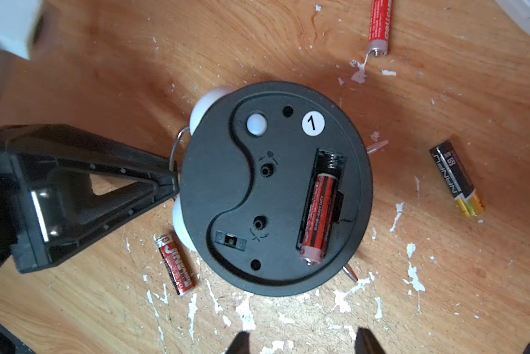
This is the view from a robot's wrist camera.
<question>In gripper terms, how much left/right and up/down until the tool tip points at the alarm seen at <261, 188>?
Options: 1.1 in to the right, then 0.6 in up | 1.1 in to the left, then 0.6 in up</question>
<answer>1.1 in to the left, then 0.6 in up</answer>
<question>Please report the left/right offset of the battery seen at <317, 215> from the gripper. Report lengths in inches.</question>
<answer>0.2 in to the right</answer>
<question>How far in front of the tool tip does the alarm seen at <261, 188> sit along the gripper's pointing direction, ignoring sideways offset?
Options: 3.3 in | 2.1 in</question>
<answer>3.3 in</answer>
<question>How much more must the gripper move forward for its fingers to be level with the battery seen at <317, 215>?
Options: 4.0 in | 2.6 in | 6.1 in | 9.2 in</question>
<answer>2.6 in</answer>
